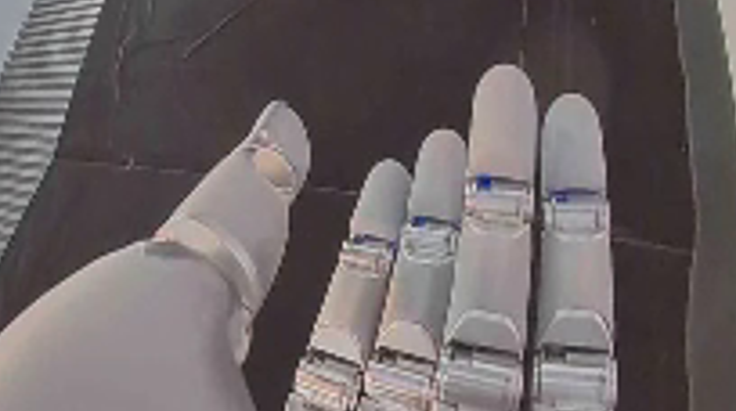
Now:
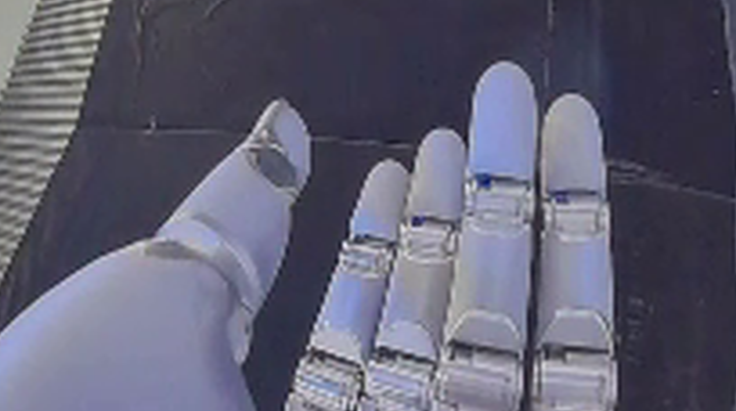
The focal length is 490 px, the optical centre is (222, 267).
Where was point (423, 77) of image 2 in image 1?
[401, 126]
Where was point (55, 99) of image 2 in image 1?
[33, 128]
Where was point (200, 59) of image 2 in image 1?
[177, 99]
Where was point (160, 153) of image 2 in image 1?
[135, 190]
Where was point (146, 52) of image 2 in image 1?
[124, 88]
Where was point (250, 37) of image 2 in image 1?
[227, 80]
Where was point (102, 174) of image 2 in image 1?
[77, 209]
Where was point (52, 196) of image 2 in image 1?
[26, 227]
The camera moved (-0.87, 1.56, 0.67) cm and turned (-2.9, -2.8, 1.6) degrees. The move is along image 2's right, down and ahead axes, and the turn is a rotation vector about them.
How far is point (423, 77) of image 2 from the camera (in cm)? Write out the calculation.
In image 1: (401, 126)
Lens distortion: too large to triangulate
Depth ~ 73.1 cm
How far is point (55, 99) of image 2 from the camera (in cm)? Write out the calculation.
In image 1: (33, 128)
Lens distortion: too large to triangulate
Depth ~ 136.0 cm
